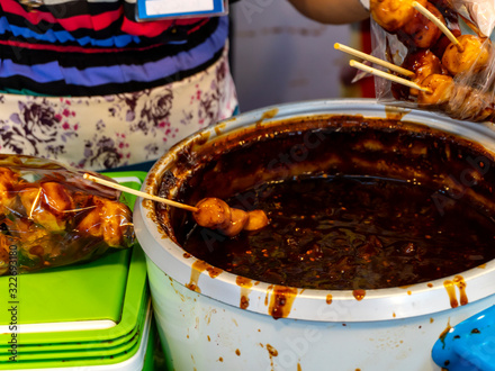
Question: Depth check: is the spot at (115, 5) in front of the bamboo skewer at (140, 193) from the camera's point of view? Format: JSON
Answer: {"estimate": false}

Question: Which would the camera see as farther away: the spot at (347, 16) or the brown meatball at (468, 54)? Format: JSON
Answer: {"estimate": "spot at (347, 16)"}

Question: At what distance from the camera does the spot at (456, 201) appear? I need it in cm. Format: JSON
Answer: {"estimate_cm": 84.5}

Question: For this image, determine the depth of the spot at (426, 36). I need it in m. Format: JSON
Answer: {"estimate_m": 0.761}

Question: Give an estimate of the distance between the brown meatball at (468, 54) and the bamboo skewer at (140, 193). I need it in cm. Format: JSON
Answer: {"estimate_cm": 28.1}

